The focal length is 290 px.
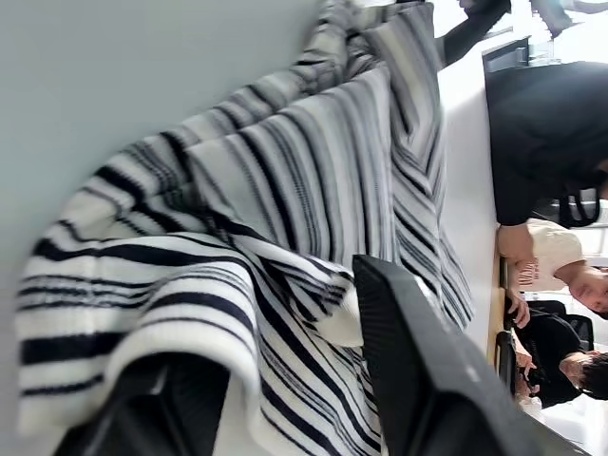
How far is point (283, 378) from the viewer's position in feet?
0.377

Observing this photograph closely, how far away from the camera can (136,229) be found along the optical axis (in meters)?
0.084

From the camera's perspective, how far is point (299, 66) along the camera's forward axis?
0.131 m

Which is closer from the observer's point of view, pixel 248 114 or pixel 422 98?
pixel 248 114

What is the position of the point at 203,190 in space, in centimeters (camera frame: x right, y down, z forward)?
(-3.3, -1.8, 9.5)

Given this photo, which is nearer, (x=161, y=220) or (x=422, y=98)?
(x=161, y=220)

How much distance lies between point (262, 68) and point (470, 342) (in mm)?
119

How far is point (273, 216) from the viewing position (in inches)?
4.20

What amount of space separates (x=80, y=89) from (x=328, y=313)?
0.324 feet

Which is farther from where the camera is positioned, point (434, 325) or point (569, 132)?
point (569, 132)

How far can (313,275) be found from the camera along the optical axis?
0.329ft

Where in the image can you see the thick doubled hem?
[142, 313]

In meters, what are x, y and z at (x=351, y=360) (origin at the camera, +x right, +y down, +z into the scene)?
(0.023, 0.055, 0.137)

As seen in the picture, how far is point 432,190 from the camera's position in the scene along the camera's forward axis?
175mm

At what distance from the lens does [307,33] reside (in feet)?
0.471

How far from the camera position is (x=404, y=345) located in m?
0.061

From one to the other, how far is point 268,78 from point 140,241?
0.077 metres

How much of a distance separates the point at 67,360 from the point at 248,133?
0.084m
